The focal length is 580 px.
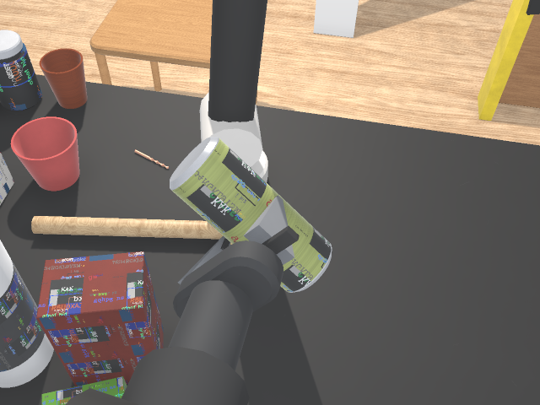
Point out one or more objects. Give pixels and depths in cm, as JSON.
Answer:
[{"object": "hammer", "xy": [124, 227], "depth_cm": 78.4}, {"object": "can", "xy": [241, 203], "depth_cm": 42.4}, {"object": "box", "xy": [99, 315], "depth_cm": 54.7}, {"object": "cup", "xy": [67, 81], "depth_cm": 92.6}]

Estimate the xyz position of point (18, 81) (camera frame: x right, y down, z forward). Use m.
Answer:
(-0.400, -0.193, 0.925)

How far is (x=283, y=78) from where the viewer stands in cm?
232.5

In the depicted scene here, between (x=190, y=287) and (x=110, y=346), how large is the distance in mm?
255

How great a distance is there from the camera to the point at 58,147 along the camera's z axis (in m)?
0.876

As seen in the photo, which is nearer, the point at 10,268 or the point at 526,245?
the point at 10,268

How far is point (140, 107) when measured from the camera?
98.1 cm

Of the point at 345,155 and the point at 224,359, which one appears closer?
the point at 224,359

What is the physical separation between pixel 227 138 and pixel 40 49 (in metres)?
1.977

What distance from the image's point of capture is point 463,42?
2513 millimetres

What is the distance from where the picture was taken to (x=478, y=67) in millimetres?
2396

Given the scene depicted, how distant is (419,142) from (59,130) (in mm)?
558

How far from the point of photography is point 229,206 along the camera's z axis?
423 mm

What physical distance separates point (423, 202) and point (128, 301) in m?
0.479

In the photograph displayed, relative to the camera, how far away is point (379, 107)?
2.220 meters

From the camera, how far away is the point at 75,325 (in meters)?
0.555

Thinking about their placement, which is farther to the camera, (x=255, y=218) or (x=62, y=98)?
(x=62, y=98)

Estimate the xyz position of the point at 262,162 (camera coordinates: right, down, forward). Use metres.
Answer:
(-0.011, -0.059, 0.852)
